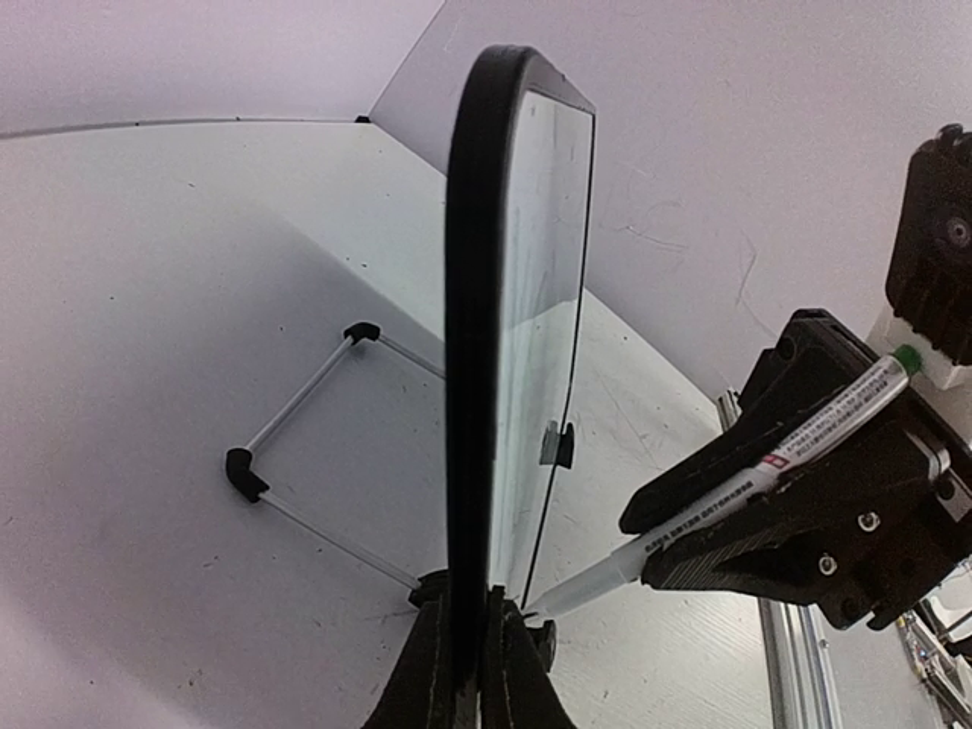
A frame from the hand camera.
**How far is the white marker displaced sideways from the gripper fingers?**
right by 105mm

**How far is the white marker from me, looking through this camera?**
104mm

